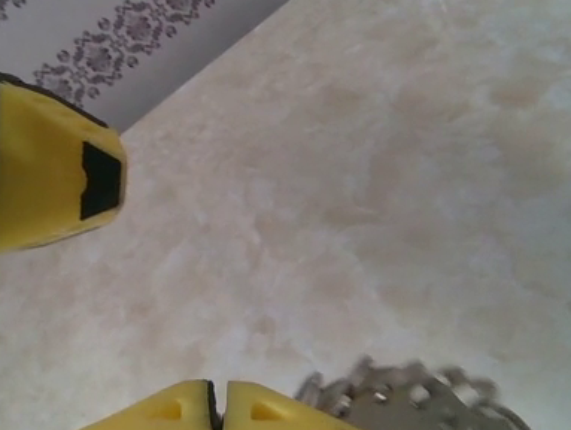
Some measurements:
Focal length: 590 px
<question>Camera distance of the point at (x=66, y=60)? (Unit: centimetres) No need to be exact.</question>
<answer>64 cm</answer>
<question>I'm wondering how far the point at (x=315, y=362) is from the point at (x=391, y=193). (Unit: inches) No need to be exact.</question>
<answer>5 in</answer>
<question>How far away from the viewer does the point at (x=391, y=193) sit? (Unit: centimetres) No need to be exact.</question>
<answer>42 cm</answer>
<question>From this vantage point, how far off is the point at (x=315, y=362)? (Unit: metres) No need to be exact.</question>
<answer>0.36 m</answer>
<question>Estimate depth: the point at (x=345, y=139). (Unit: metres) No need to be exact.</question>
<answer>0.48 m</answer>
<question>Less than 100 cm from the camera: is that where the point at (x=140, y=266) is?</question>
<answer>Yes</answer>
